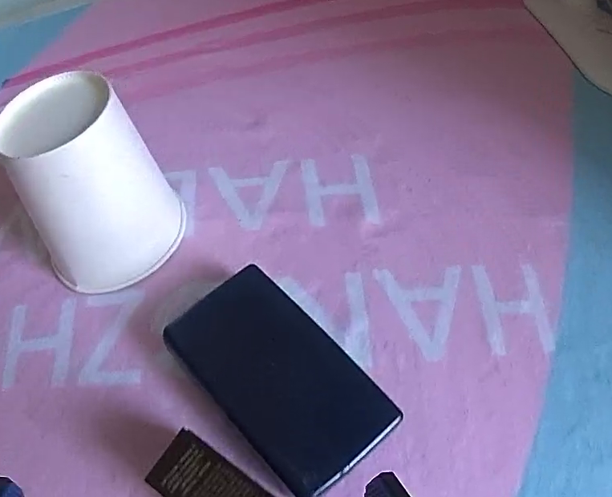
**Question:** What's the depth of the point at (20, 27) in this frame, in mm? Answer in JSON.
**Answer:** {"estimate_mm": 383}

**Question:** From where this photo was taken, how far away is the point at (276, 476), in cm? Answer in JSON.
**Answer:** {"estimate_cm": 17.6}

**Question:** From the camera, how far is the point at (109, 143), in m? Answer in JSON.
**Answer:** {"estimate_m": 0.171}

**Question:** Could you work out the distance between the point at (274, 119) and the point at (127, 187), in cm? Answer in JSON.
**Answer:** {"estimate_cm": 12.1}

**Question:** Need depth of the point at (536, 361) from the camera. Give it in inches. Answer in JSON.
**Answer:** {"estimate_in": 8.1}

